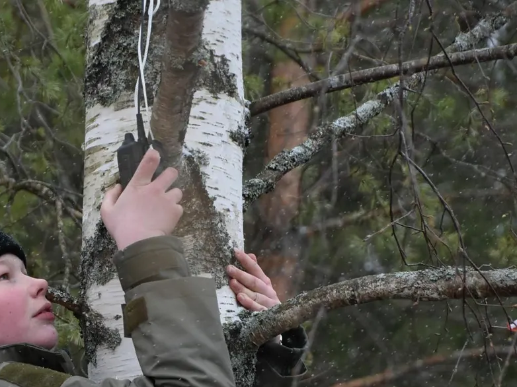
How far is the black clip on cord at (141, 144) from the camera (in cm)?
463.1
